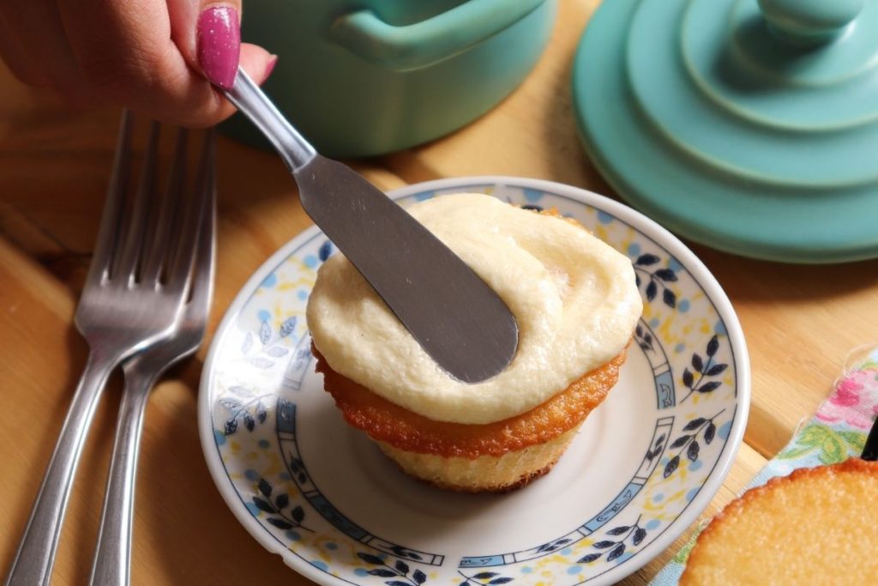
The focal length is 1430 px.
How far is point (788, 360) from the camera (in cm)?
34.0
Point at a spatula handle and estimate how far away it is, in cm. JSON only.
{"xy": [269, 121], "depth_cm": 32.8}
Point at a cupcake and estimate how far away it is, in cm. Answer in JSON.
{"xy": [508, 404], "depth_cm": 29.3}
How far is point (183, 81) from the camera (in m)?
0.330
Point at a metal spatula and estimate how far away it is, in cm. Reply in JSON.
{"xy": [394, 254], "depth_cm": 30.8}
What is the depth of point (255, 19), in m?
0.350
